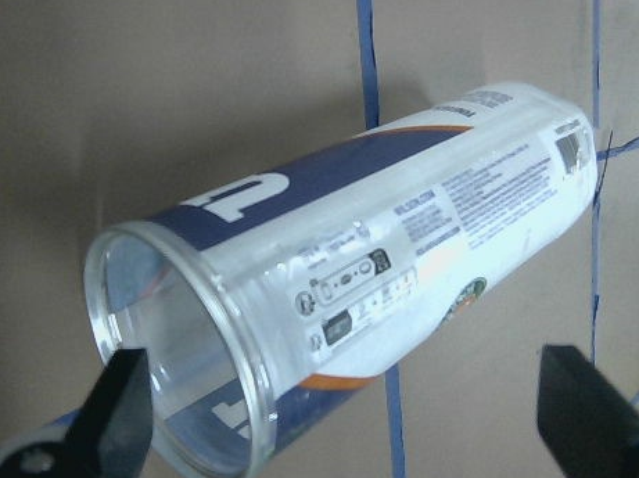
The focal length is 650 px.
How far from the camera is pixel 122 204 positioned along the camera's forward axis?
19.7 centimetres

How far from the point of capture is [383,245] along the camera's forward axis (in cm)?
17.8

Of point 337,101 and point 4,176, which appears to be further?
point 337,101

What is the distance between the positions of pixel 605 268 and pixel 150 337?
1.347 ft

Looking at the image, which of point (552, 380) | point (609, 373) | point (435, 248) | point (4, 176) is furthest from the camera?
point (609, 373)

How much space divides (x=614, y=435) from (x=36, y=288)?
14.8cm

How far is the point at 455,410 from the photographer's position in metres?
0.364

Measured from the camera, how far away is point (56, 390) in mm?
191

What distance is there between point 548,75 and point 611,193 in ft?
0.471

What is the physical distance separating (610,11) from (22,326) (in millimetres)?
426

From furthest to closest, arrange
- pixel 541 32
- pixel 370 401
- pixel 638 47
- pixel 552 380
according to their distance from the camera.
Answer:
pixel 638 47
pixel 541 32
pixel 370 401
pixel 552 380

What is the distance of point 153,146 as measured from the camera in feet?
0.662

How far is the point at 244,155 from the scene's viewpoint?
0.230 m

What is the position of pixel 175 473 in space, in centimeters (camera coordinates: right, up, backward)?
(-5.0, -8.1, -22.8)

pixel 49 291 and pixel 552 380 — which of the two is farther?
pixel 49 291

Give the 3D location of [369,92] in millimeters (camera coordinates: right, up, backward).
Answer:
(21, 62, -273)

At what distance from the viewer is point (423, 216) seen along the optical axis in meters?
0.190

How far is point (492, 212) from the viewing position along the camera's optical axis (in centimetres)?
21.3

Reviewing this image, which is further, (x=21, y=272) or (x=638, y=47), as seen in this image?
(x=638, y=47)

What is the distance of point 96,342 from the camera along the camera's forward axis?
196 mm

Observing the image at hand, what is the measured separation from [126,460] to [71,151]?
0.094 meters

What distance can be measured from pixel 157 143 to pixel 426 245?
0.089m

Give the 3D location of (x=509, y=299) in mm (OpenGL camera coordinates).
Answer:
(113, -36, -393)
